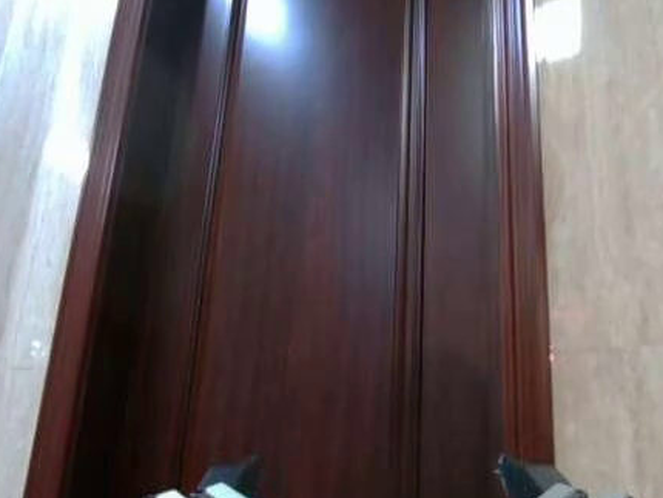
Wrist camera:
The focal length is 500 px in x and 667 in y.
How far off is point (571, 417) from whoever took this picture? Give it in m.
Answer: 0.547 m
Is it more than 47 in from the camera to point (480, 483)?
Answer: No
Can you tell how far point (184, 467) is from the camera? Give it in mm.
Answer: 849 mm
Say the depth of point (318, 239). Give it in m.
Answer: 0.888 m
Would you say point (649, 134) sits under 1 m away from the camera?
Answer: Yes
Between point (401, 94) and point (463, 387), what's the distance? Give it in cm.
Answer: 41.4 cm
